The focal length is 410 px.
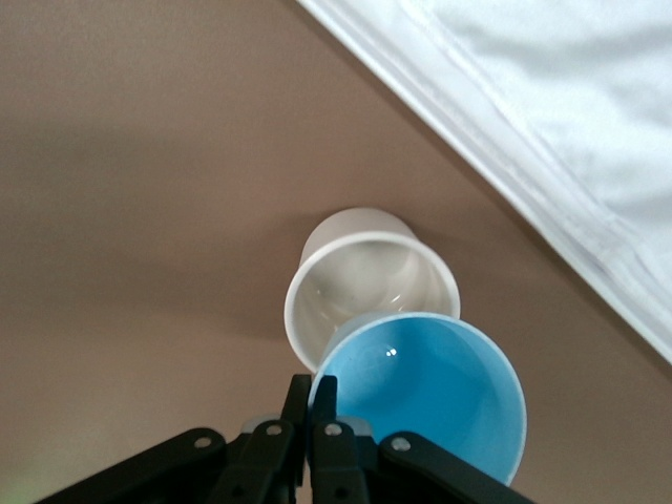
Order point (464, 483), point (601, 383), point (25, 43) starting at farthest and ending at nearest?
point (601, 383), point (25, 43), point (464, 483)

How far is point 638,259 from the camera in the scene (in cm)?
29.8

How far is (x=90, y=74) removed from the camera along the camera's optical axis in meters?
0.255

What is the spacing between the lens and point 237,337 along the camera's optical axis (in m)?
0.315

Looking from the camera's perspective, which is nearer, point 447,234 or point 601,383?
point 447,234

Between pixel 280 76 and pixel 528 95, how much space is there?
160 mm

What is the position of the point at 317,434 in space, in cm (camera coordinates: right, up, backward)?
(-0.6, -5.1, -11.6)

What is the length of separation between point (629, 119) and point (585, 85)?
39 millimetres

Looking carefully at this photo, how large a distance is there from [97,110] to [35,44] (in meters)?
0.049

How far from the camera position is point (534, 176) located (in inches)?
10.87

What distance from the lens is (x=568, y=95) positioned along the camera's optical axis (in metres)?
0.262

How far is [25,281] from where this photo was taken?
0.297 metres

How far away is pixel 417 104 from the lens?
25.9 centimetres

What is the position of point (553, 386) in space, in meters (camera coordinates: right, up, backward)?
(0.178, -0.109, -0.336)

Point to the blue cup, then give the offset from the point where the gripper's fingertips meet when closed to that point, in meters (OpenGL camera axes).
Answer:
(432, 384), offset (0.054, 0.001, -0.028)

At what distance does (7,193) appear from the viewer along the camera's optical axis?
0.908ft

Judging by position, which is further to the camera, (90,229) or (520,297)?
(520,297)
